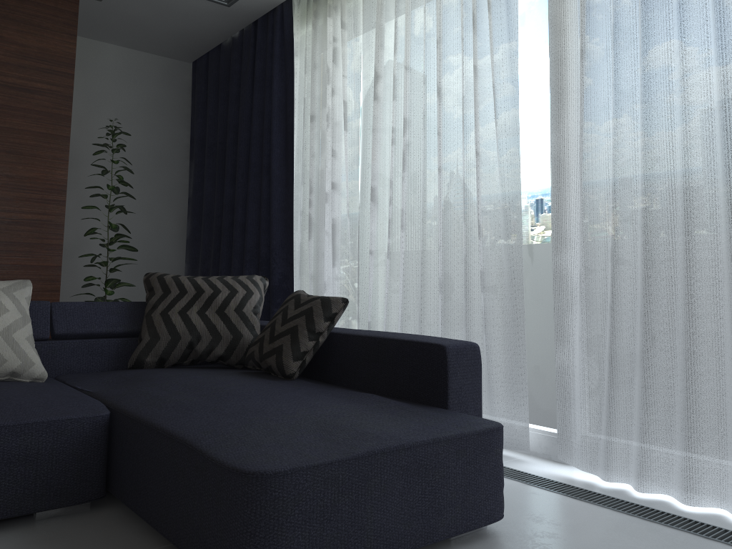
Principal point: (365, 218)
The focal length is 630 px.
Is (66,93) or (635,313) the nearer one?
(635,313)

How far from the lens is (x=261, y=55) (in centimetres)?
440

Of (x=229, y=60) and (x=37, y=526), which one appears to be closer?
(x=37, y=526)

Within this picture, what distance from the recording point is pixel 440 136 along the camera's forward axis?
118 inches

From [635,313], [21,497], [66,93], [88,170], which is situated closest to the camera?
[21,497]

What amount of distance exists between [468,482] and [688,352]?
34.1 inches

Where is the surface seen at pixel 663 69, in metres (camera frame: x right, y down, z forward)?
(1.02, -0.51, 2.18)

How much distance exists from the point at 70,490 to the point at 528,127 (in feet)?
7.21

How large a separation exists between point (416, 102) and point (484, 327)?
3.96 ft

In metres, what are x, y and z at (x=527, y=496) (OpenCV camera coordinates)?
(0.53, 0.92, 2.08)

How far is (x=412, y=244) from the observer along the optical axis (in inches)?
125

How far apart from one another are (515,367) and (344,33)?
2172mm

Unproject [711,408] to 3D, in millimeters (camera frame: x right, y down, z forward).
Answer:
(1084, 597, 1981)

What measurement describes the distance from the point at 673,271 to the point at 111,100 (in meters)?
4.24

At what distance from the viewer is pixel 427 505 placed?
1594 millimetres

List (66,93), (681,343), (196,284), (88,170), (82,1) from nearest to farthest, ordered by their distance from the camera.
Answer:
(681,343), (196,284), (66,93), (82,1), (88,170)

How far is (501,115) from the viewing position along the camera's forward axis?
9.10 feet

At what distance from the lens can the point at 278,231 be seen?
405cm

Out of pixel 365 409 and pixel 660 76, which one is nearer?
pixel 365 409

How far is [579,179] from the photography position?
2.44 meters

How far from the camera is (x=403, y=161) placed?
126 inches

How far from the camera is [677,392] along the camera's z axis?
2.06m

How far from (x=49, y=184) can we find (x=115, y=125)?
1.39 metres
